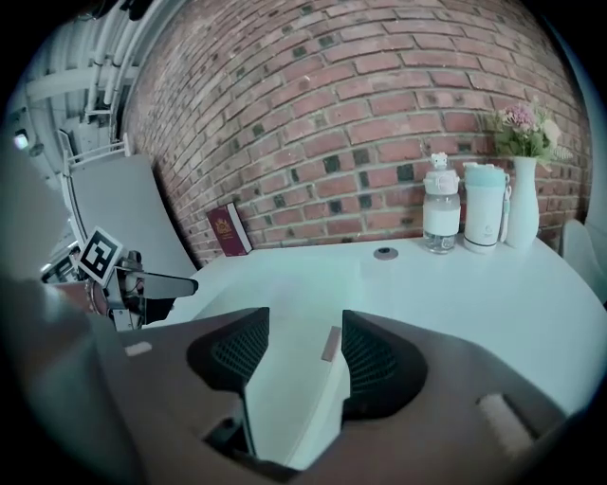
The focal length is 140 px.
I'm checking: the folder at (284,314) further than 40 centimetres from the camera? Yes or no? no
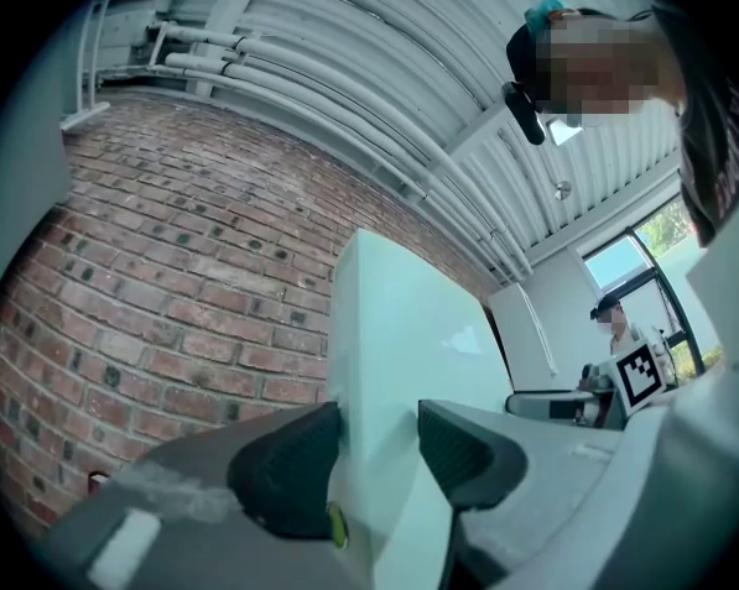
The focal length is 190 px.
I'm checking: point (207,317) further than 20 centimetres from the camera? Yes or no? yes
